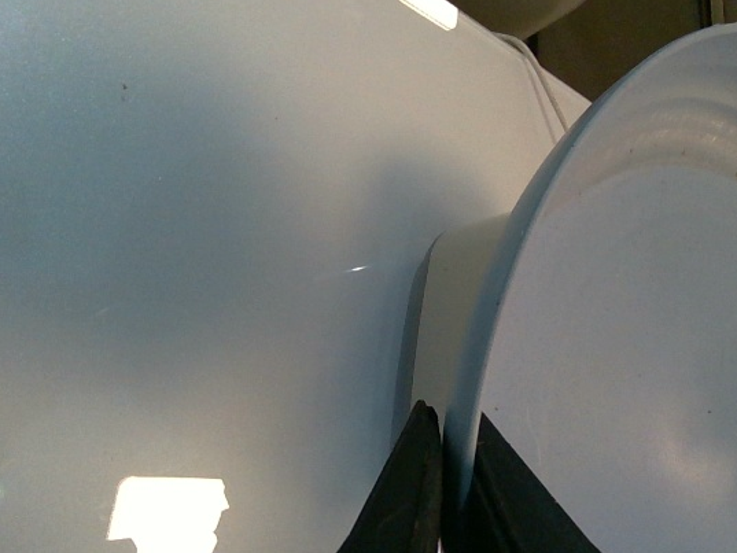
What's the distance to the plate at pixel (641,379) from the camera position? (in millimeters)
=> 135 mm
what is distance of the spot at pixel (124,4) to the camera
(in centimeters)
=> 38.0 cm
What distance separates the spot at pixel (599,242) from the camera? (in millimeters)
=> 129 mm
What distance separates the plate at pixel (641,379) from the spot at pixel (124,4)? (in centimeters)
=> 39.6 cm
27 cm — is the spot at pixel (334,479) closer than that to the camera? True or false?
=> false
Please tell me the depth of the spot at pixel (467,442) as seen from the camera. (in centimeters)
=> 8.3 cm
